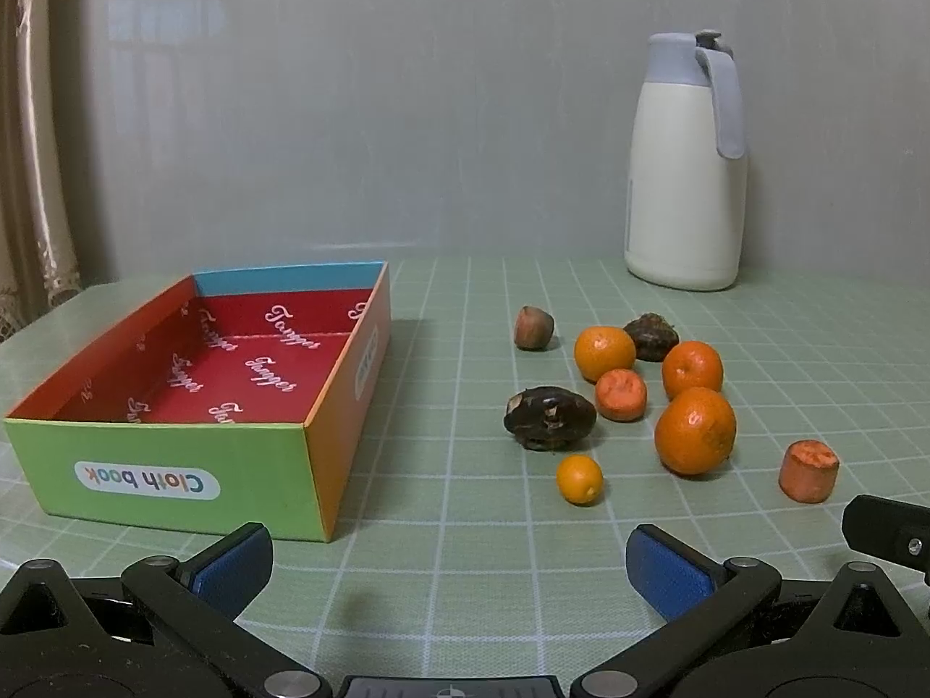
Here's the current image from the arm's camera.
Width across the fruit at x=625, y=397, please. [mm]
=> I'd estimate 31 mm.
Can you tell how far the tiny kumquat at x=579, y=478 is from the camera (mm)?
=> About 240 mm from the camera.
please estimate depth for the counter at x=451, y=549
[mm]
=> Approximately 226 mm.
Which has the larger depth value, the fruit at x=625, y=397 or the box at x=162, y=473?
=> The fruit is deeper.
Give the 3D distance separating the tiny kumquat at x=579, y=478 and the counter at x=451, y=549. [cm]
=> 6.6 cm
